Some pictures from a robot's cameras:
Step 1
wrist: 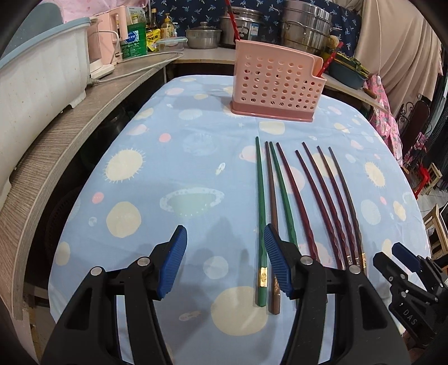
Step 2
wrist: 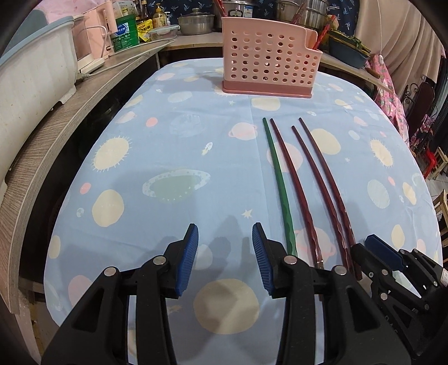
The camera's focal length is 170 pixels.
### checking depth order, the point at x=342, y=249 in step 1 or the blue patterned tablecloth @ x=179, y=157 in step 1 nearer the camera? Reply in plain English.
The closer one is the point at x=342, y=249 in step 1.

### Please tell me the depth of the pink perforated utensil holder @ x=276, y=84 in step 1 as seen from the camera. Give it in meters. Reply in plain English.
0.269 metres, roughly.

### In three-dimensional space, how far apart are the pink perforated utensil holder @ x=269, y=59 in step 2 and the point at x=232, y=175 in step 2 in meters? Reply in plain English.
Roughly 0.216 metres.

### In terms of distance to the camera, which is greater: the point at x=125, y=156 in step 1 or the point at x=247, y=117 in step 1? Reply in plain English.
The point at x=247, y=117 in step 1.

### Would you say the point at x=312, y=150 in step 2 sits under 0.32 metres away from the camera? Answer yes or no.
yes

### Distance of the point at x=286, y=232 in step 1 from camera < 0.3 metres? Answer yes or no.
yes

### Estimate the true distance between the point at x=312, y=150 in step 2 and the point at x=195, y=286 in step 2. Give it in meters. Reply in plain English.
approx 0.209 metres

